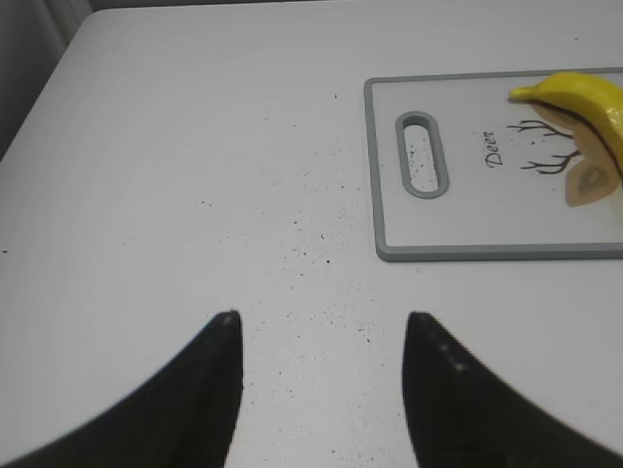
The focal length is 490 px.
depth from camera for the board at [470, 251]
38.3 cm.
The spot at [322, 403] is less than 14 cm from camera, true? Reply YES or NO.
NO.
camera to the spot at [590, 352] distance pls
33.8 cm.
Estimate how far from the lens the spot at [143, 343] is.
36.5 cm.
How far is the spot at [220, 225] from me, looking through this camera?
42.5 cm.
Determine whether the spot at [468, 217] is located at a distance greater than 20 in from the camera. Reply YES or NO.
NO.
